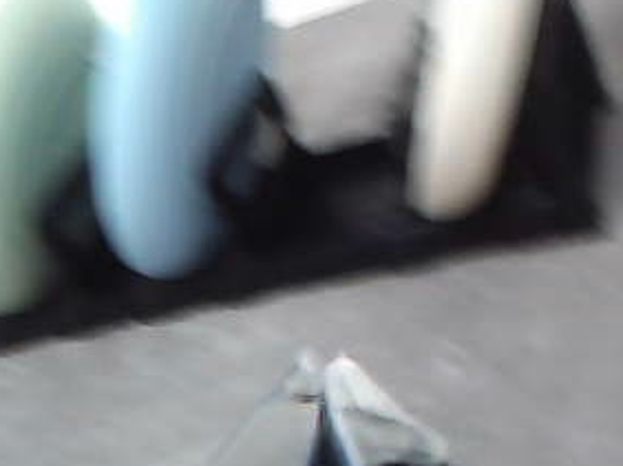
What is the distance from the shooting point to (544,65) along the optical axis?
0.417 meters

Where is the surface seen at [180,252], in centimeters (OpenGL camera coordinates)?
(-6.5, -1.0, -49.6)

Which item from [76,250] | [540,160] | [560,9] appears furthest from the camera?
[76,250]

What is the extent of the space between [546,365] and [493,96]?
0.356ft

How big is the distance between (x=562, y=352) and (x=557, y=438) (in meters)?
0.044

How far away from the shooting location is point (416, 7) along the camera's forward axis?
0.765 meters

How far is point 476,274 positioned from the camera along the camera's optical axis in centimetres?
45.4

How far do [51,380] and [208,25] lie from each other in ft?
0.736

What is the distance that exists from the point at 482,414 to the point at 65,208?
27.0cm

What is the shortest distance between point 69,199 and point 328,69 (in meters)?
0.268

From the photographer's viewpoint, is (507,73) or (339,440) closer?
(339,440)

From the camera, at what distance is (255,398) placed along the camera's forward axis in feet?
1.489

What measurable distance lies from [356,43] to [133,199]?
1.171 ft

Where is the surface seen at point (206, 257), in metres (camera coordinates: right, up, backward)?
(-0.055, -0.013, -0.519)

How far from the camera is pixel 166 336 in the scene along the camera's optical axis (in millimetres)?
535

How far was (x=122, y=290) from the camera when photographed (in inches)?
21.83

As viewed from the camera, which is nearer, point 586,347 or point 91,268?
point 586,347

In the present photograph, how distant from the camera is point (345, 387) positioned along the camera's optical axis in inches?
4.84

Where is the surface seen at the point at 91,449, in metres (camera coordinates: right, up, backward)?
(-0.105, -0.103, -0.482)

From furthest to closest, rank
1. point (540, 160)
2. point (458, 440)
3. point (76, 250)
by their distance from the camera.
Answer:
point (76, 250) > point (540, 160) > point (458, 440)

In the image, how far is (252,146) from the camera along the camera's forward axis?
0.547 m

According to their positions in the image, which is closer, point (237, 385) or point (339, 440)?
point (339, 440)

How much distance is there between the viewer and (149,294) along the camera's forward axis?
0.539 metres
